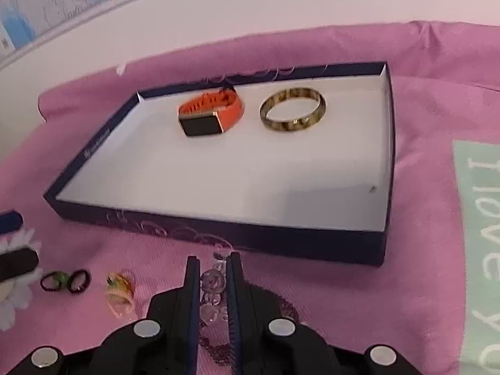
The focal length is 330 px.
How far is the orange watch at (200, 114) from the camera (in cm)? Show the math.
Real size ≈ 6.3 cm
Endpoints: (178, 119), (243, 107)
Apparent size = √((243 − 178)² + (119 − 107)²) = 66 px
Distance from the camera = focal length × real size ÷ apparent size = 330 × 6.3 ÷ 66 = 31.5 cm
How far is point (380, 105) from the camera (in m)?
0.254
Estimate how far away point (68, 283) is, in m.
0.237
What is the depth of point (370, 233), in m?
0.144
